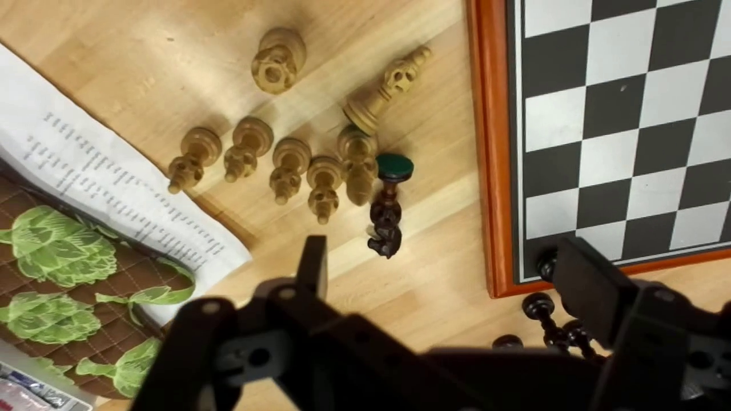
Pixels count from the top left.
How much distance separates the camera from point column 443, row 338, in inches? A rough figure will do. That's 16 in.
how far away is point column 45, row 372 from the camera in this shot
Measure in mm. Around 374 mm.
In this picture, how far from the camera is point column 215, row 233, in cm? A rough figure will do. About 34 cm.
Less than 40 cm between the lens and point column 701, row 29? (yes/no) yes
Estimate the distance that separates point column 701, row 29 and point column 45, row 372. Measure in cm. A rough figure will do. It's about 57 cm.
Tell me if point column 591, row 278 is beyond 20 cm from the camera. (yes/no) no
